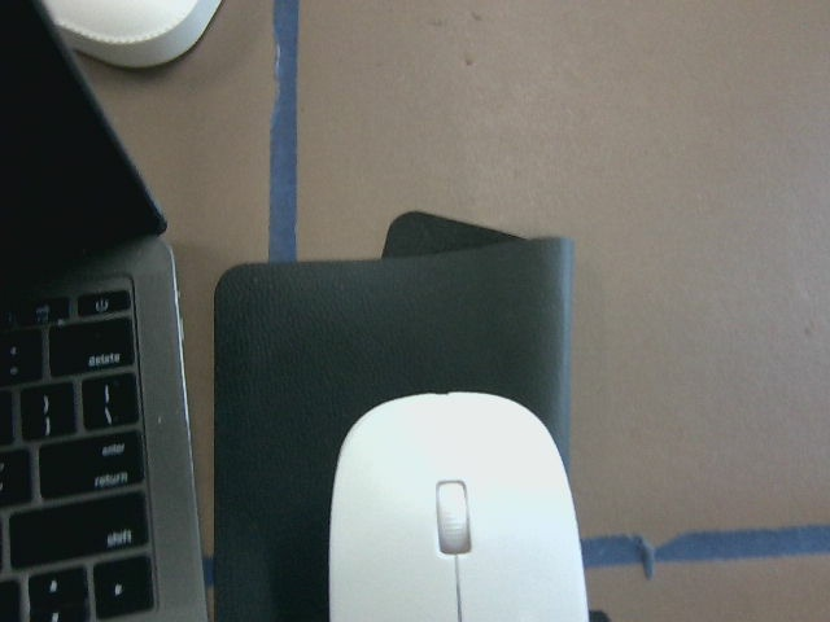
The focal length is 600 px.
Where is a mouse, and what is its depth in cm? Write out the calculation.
Position in the image: (454, 528)
Edge pixels: (331, 506), (573, 506)
Size in pixels = 573 - 331 = 242 px
Physical size ≈ 5.7 cm
Distance from the camera = focal length * physical size / size in pixels = 600 * 5.7 / 242 = 14.1 cm
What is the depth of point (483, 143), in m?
0.240
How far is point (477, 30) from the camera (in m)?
0.251
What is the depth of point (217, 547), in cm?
19.6
